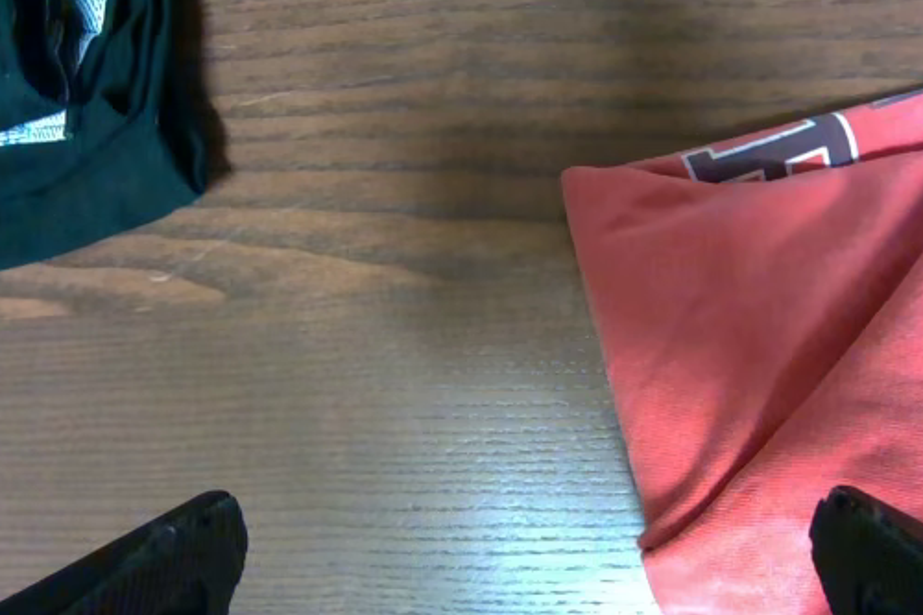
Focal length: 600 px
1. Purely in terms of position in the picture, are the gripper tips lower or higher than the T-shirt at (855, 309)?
Lower.
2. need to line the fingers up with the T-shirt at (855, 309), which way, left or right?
Right.
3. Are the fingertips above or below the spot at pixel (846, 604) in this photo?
Above.
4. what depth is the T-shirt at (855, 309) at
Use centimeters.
About 18.5 cm.
